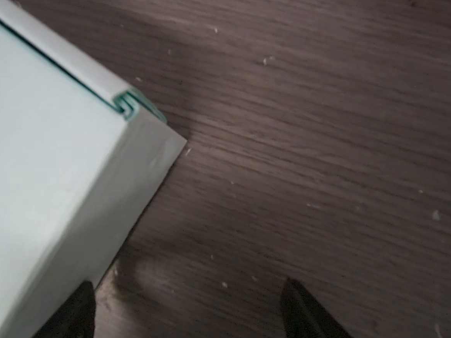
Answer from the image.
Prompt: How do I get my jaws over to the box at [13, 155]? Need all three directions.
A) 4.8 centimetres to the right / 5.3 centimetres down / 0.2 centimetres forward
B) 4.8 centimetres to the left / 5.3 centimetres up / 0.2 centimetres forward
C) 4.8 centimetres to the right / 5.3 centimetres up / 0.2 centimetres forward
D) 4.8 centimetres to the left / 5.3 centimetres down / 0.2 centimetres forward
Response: B

